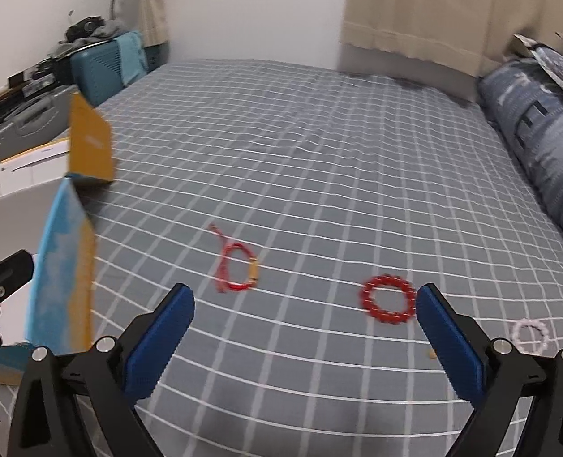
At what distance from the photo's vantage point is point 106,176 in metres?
0.443

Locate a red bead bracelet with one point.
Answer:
[389, 300]

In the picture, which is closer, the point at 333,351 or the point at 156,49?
the point at 333,351

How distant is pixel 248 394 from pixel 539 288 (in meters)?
0.453

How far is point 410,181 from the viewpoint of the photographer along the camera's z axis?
52.8 centimetres

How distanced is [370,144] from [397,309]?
1.510 feet

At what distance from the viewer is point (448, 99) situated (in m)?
0.824

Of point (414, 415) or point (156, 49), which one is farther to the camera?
point (156, 49)

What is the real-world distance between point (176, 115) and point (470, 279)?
2.720 feet

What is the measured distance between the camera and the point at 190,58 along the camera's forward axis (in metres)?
1.088

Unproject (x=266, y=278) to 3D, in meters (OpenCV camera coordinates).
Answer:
(-0.019, 0.062, 0.338)

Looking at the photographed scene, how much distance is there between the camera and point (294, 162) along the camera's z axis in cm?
55.6

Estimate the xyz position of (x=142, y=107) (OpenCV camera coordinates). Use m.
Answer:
(-0.482, -0.396, 0.787)

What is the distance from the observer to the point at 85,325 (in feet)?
0.827

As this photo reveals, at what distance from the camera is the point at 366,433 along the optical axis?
7.85 inches

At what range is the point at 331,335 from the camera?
0.920 feet

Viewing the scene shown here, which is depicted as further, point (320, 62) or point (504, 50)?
point (320, 62)

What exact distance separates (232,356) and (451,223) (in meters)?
0.414

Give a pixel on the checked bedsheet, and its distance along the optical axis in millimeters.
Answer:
[323, 152], 590 millimeters
